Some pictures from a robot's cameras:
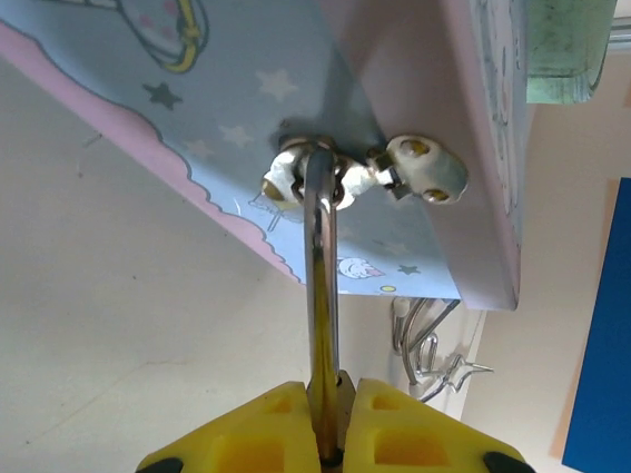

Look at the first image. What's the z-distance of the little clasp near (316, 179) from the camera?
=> 7.4cm.
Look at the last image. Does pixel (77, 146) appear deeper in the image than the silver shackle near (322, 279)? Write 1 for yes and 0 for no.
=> 1
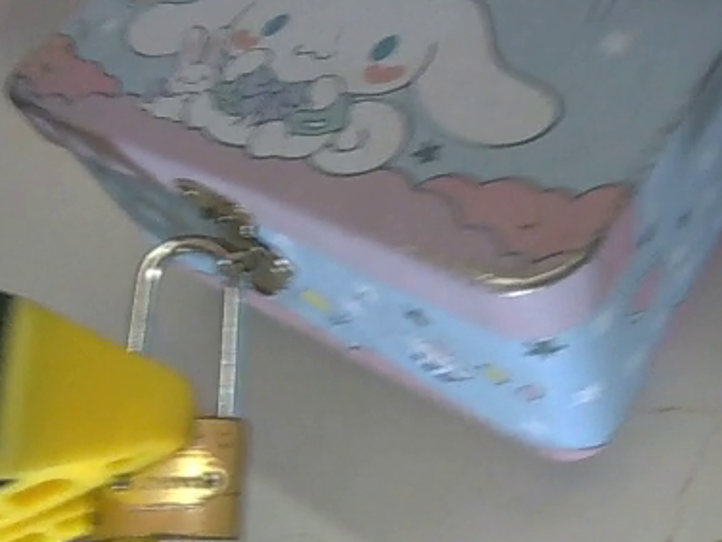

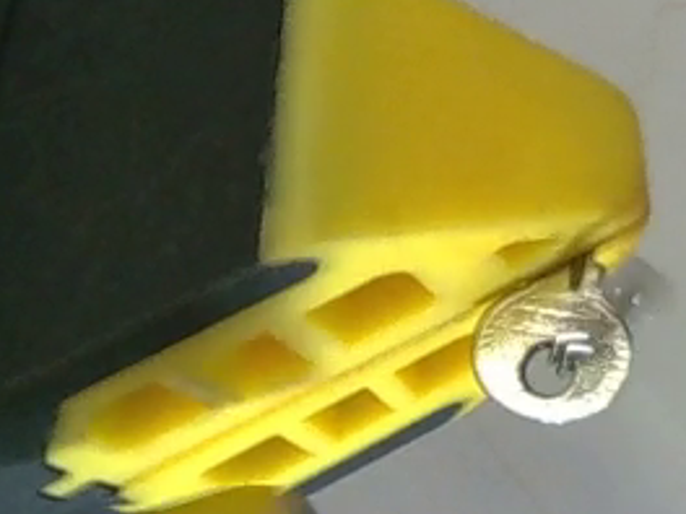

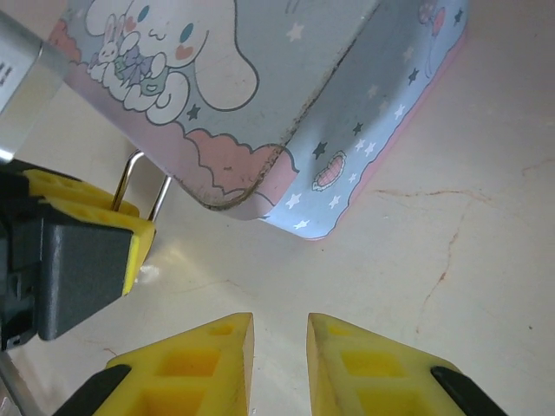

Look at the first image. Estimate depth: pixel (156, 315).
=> 14.0cm.
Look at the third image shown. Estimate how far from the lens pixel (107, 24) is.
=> 10.0cm.
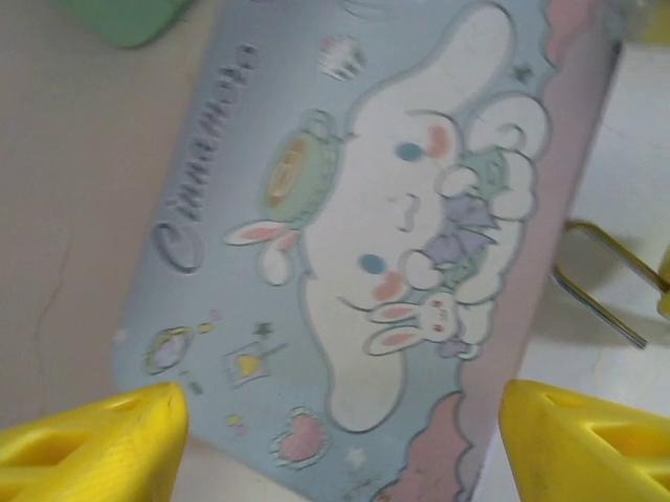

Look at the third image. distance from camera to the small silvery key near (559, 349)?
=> 9.9cm.
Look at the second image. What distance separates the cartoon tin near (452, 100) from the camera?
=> 15.3cm.
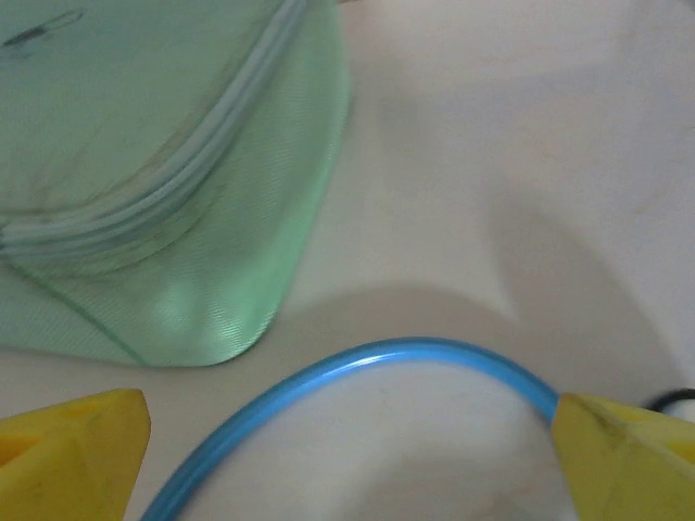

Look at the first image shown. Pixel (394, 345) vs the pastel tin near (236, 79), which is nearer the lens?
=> The pastel tin near (236, 79).
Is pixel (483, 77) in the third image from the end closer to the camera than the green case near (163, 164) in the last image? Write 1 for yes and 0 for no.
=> 0
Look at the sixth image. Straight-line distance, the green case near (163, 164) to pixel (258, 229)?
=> 4.6cm.
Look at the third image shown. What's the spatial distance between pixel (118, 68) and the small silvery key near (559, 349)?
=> 4.9cm.
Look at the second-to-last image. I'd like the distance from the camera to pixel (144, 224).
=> 24.3cm.
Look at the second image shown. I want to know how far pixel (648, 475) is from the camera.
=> 18.6cm.
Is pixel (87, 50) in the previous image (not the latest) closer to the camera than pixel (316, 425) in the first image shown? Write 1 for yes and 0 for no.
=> 0
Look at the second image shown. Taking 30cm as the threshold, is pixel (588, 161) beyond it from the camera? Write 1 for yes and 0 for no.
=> 0
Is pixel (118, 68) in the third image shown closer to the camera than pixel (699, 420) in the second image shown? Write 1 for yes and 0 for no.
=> 1
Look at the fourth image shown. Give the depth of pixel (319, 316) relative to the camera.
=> 8.7cm.
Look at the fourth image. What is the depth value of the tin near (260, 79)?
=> 10.6cm.
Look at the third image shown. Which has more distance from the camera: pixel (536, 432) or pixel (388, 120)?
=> Pixel (536, 432).
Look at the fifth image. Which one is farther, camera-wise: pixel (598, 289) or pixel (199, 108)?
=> Pixel (598, 289).
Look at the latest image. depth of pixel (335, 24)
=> 21.5cm.
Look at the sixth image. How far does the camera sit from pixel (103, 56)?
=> 16.3cm.
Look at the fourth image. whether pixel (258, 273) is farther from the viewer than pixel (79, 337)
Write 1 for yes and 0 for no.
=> 0
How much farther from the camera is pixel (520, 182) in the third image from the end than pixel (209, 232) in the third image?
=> 4.2cm.
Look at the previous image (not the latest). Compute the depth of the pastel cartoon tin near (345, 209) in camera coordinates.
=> 15.0cm.
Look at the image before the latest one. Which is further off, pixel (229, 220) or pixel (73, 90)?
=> Pixel (73, 90).
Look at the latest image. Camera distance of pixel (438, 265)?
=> 19.1cm.
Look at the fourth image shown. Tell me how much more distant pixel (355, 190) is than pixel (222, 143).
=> 4.4cm.
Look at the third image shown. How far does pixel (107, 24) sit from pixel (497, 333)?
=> 4.7cm.
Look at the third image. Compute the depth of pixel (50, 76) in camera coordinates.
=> 10.0cm.
